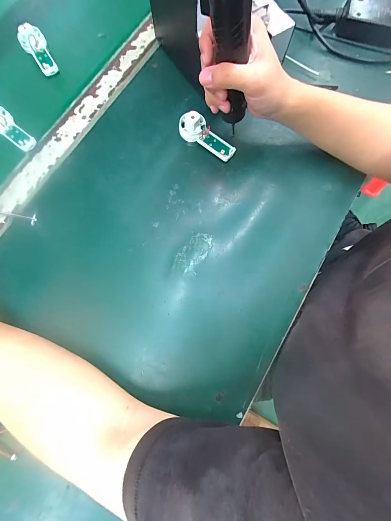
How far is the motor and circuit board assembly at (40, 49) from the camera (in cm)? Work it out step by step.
Opposite edges: (23, 23), (50, 77)
True size ≈ 9.9 cm
Size in pixels = √((50 - 23)² + (77 - 23)²) = 60 px
Focal length ≈ 250 px
Distance = focal length · true size / size in pixels = 250 · 9.9 / 60 = 41.2 cm
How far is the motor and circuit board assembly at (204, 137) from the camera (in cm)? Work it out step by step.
Opposite edges: (181, 116), (227, 161)
True size ≈ 9.6 cm
Size in pixels = √((227 - 181)² + (161 - 116)²) = 64 px
Distance = focal length · true size / size in pixels = 250 · 9.6 / 64 = 37.5 cm
